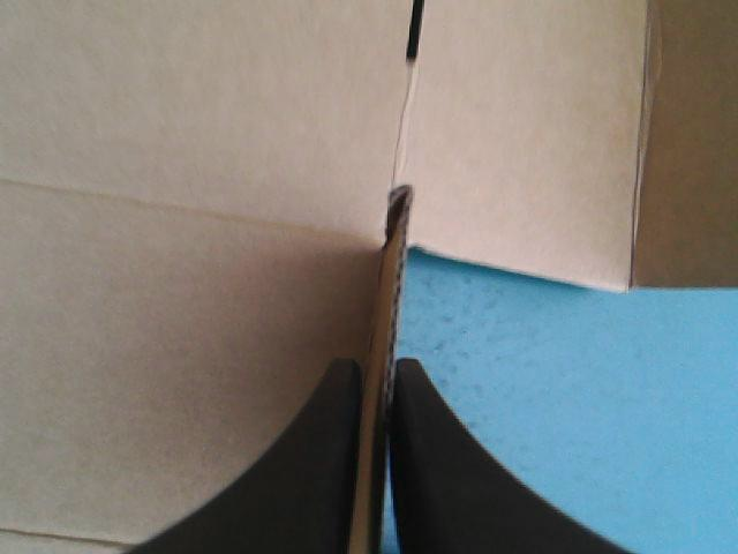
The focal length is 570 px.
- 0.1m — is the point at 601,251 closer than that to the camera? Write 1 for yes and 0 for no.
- 0
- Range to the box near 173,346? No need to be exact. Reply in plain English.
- About 0.20m.
